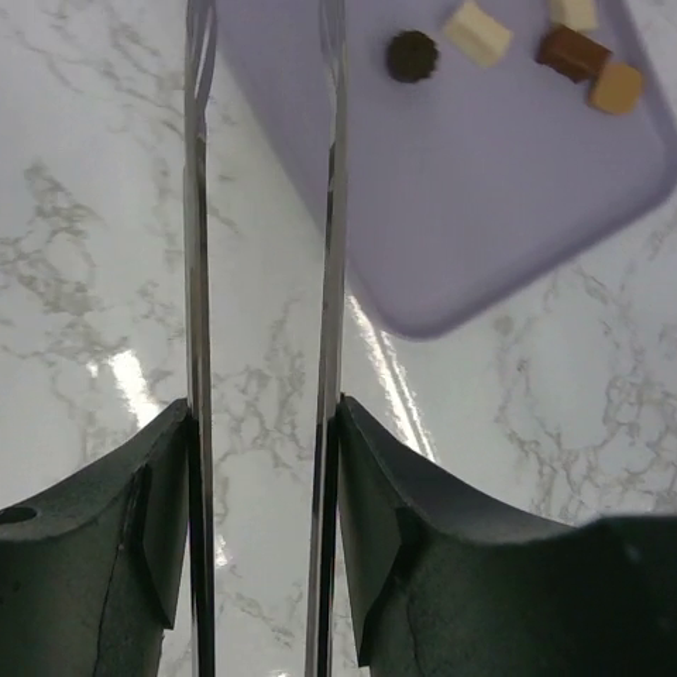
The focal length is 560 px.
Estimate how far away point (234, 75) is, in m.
0.321
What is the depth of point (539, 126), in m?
0.341
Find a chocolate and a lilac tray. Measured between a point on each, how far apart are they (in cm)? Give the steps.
Chocolate: pixel (569, 52), depth ≈ 31.7 cm
Lilac tray: pixel (488, 175), depth ≈ 34.2 cm
Gap in the image plane ≈ 7.4 cm
Depth gap = 34.2 - 31.7 = 2.5 cm
Straight-line distance = sqrt(gap in the image plane^2 + depth gap^2) = sqrt(7.4^2 + 2.5^2) = 7.8 cm
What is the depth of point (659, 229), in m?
0.359
